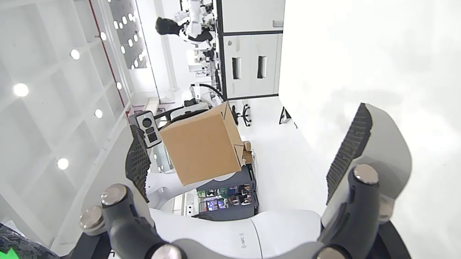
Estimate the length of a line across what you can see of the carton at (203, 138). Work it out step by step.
True span ≈ 8.4 cm
Endpoints: (195, 115), (218, 176)
Span in pixels = √((218 - 195)² + (176 - 115)²) = 65 px
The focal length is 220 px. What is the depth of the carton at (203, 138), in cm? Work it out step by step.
Distance = focal length × true span / span in pixels = 220 × 8.4 / 65 = 28.4 cm
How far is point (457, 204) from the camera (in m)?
0.256
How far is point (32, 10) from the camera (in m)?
4.005
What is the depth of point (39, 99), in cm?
403.0
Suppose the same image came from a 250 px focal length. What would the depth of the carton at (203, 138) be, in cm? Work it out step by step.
Distance = focal length × true span / span in pixels = 250 × 8.4 / 65 = 32.3 cm
